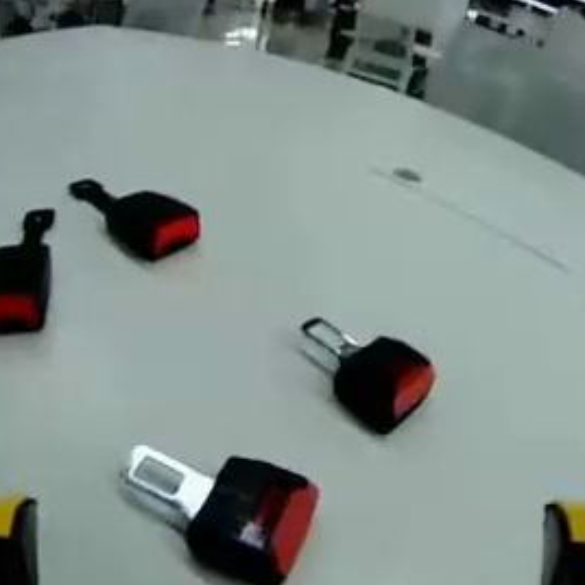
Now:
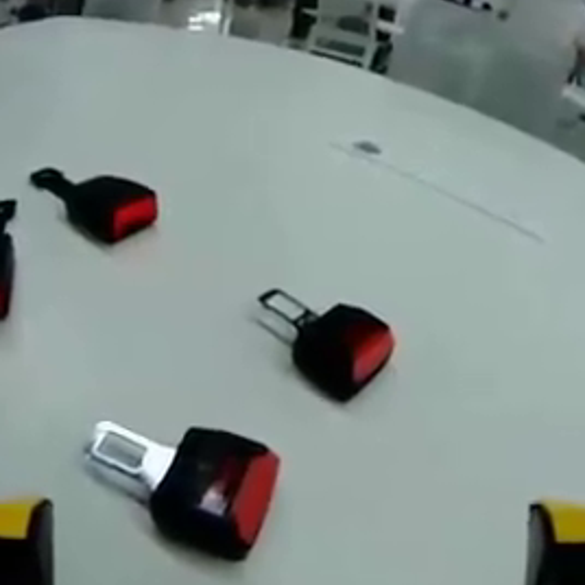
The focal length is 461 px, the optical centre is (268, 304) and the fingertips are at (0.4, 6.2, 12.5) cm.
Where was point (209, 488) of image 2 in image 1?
[248, 519]
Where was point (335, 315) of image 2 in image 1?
[376, 347]
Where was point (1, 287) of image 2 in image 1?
[37, 298]
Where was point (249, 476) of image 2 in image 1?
[289, 509]
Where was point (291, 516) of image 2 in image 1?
[328, 550]
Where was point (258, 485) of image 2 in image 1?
[297, 518]
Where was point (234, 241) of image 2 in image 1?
[274, 265]
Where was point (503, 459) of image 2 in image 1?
[530, 493]
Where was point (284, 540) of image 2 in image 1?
[320, 573]
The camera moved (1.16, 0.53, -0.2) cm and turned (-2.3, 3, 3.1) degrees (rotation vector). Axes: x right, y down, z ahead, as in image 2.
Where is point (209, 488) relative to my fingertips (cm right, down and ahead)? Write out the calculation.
In image 1: (248, 519)
Lens distortion: too large to triangulate
Depth by eye: about 17.8 cm
Right of the camera: about -2.4 cm
Down from the camera: about 7.6 cm
Offset = (right, down, depth) - fingertips = (-2.4, 7.6, 17.8) - (0.4, 6.2, 12.5) = (-2.8, 1.4, 5.3) cm
Between the fingers? no
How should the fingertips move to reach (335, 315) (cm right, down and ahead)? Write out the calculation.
In image 1: (376, 347)
Lens distortion: too large to triangulate
Depth by eye: about 27.3 cm
Right of the camera = (x - centre x) * depth / focal length = (335 - 268) * 27.3 / 461 = 4.0 cm
Down from the camera = (y - centre y) * depth / focal length = (315 - 304) * 27.3 / 461 = 0.7 cm
Offset = (right, down, depth) - fingertips = (4.0, 0.7, 27.3) - (0.4, 6.2, 12.5) = (3.6, -5.5, 14.8) cm
Between the fingers? no
